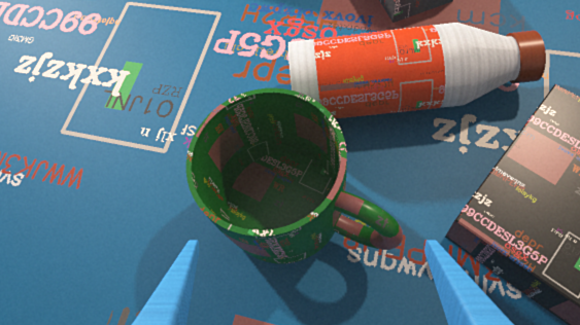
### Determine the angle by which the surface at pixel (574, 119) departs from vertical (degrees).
90

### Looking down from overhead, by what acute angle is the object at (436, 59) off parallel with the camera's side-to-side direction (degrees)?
3

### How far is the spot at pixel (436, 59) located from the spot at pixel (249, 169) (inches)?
5

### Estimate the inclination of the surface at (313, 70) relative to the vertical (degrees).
69

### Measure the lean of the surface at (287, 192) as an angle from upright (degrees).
90

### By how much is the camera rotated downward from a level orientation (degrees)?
65

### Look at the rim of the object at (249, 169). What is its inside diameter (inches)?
3

